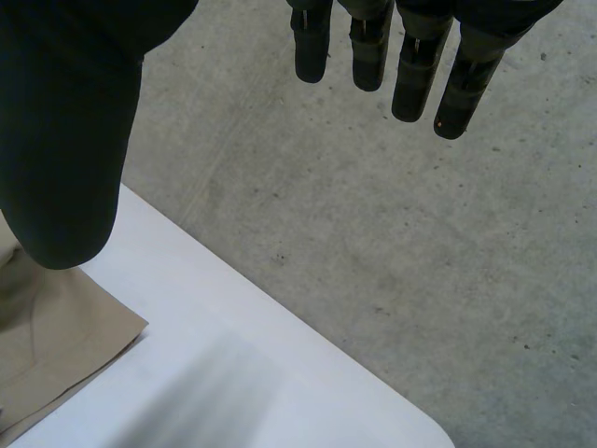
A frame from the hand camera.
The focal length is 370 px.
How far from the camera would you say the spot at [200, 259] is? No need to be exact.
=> 686 mm
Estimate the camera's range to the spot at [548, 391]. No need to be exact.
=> 622 mm
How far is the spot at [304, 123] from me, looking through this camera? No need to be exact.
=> 662 mm
